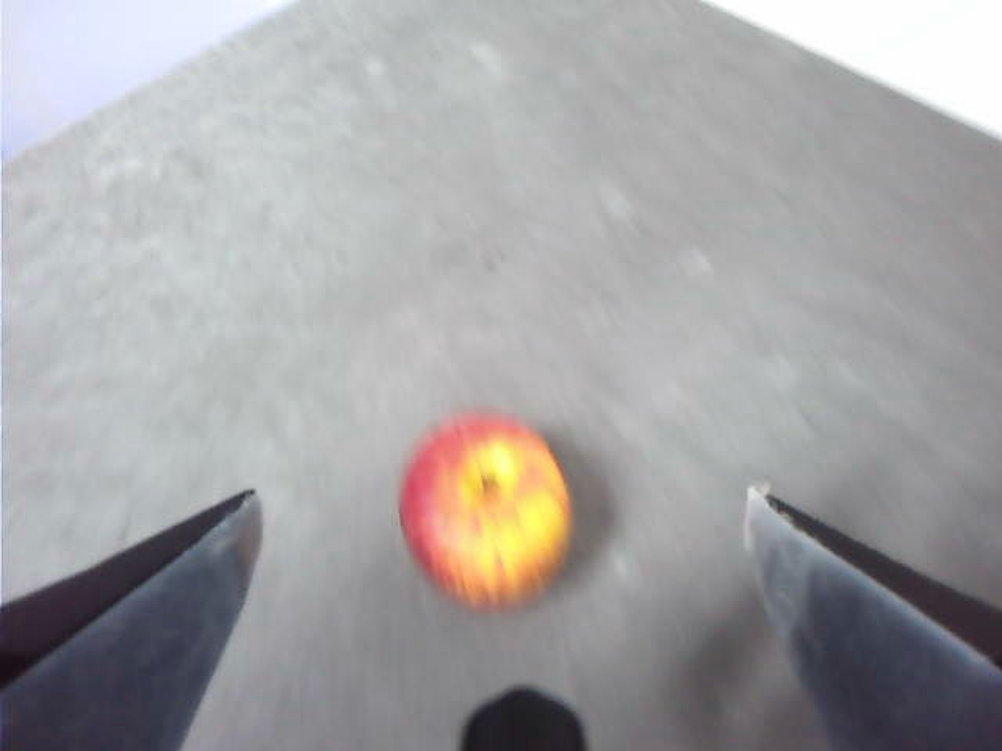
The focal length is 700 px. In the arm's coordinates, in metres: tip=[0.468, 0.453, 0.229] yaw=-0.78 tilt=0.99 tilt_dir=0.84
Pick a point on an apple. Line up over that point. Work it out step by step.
Apple: pixel (486, 499)
Where the gripper would land: (537, 709)
Offset right in the picture ≈ -0.017 m
Offset up in the picture ≈ 0.062 m
Picture right, in the arm's axes = (cos(yaw), sin(yaw)) = (cos(-0.78), sin(-0.78)) = (0.711, -0.703)
Picture up, in the arm's axes = (-sin(yaw), cos(yaw)) = (0.703, 0.711)
Move = offset right × picture right + offset up × picture up = -0.017 × (0.711, -0.703) + 0.062 × (0.703, 0.711) = (0.031, 0.056) m
New position = tip + move = (0.468, 0.453) + (0.031, 0.056) = (0.499, 0.509) m
Length of the move = √(0.031² + 0.056²) = 0.064 m
Lined up already (within 0.02 m)? 0.064 ≥ 0.02, so no
